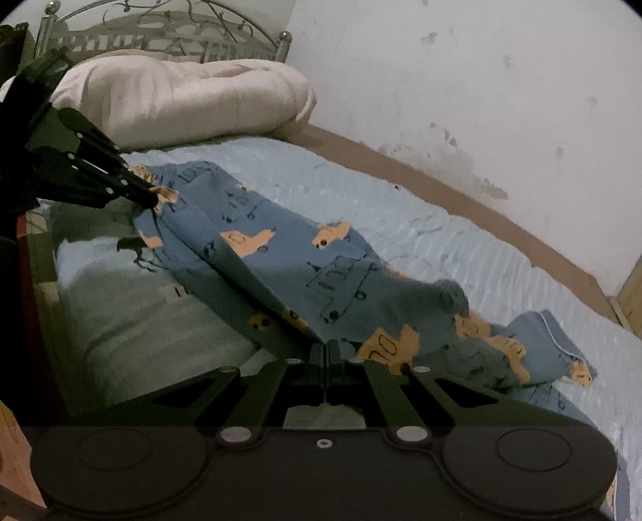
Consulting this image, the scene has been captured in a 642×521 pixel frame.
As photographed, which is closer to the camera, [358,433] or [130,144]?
[358,433]

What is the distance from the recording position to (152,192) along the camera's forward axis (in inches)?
9.85

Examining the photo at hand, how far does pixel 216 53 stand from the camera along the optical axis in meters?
1.234

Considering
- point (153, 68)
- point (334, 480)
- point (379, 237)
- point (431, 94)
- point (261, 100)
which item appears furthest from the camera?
point (431, 94)

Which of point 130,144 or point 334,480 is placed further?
point 130,144

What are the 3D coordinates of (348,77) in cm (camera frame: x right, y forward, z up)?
(12.8, 139.3, 108.0)

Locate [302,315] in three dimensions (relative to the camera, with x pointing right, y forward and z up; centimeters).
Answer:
(-1.5, 19.6, -2.8)

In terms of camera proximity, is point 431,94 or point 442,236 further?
point 431,94

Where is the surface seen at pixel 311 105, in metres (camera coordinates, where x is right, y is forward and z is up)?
(-0.046, 0.907, 0.573)

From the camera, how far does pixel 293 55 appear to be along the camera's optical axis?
5.011ft

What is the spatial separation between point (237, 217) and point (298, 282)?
0.382 feet

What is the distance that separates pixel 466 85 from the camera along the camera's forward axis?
1072 mm

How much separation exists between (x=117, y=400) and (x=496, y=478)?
0.501ft

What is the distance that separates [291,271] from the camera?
24.2cm

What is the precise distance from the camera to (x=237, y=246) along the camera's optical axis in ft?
0.844

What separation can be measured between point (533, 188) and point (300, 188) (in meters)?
1.138

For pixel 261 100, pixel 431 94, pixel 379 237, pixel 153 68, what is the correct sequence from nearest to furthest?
1. pixel 379 237
2. pixel 153 68
3. pixel 261 100
4. pixel 431 94

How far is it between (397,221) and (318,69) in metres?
1.513

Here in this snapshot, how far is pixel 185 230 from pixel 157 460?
216mm

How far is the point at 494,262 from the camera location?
43.3 centimetres

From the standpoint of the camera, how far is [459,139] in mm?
1192

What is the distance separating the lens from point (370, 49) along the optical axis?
1258mm

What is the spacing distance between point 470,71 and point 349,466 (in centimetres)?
153.2
